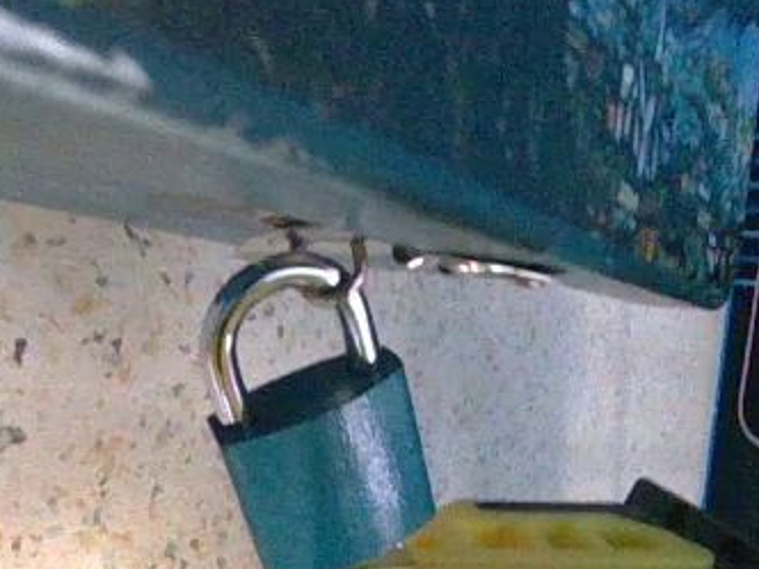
To grasp the padlock, the gripper must open about 2.5 centimeters.
The object referred to as the padlock is roughly 4.0 centimeters long.
